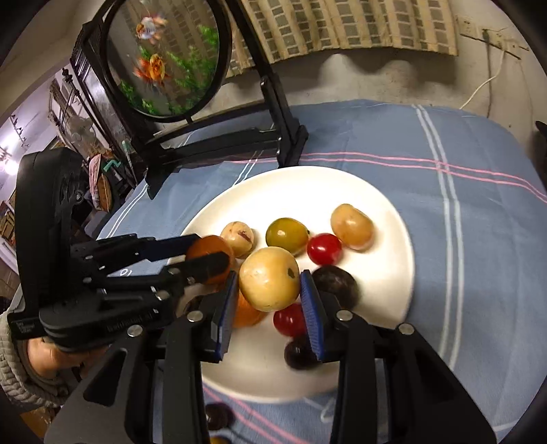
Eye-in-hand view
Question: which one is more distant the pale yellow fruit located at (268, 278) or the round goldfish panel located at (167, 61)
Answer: The round goldfish panel.

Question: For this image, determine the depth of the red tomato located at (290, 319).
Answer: Approx. 14.8 cm.

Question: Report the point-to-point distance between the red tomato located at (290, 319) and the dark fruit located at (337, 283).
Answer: Approx. 4.5 cm.

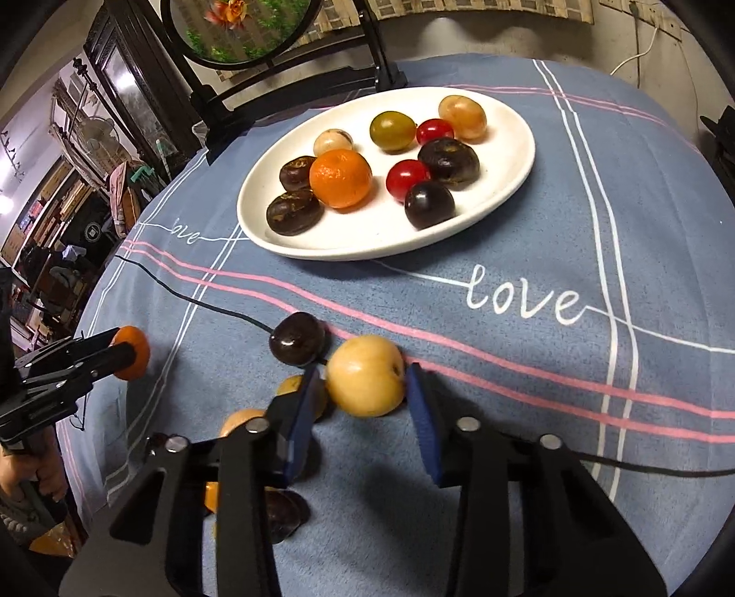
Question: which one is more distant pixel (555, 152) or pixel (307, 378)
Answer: Pixel (555, 152).

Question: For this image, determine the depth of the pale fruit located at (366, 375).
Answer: Approx. 11.5 cm.

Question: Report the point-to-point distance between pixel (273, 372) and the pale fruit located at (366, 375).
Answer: Approx. 7.8 cm.

